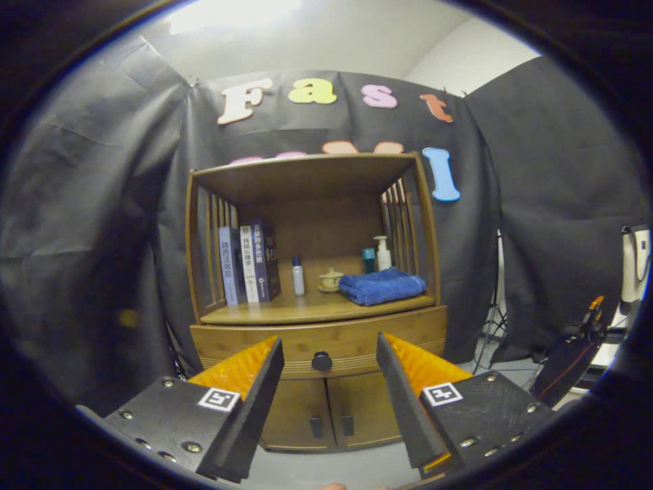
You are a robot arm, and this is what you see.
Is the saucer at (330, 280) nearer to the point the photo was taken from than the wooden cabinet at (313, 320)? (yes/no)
no
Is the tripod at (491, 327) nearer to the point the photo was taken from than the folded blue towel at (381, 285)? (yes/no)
no
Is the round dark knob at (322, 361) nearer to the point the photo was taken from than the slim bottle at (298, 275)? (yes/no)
yes
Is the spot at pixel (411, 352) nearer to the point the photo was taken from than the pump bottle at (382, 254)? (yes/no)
yes
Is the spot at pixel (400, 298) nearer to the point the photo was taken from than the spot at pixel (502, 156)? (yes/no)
yes
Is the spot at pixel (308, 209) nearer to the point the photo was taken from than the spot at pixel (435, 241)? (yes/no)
no
